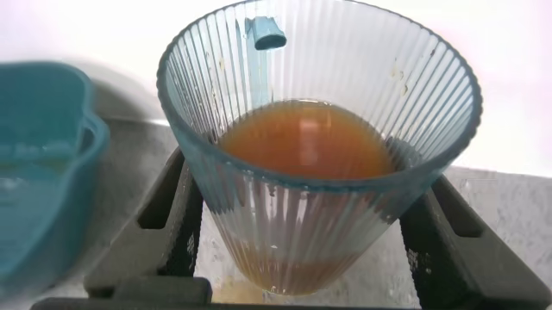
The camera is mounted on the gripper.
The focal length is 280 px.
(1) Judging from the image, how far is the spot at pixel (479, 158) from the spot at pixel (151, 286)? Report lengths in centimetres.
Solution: roughly 32.7 cm
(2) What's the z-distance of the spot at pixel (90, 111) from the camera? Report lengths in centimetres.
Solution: roughly 20.3 cm
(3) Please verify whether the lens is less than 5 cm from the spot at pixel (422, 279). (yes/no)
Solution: no
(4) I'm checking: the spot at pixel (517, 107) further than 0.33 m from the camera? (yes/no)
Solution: no
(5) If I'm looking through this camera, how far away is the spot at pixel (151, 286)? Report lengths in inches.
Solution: roughly 2.5 in
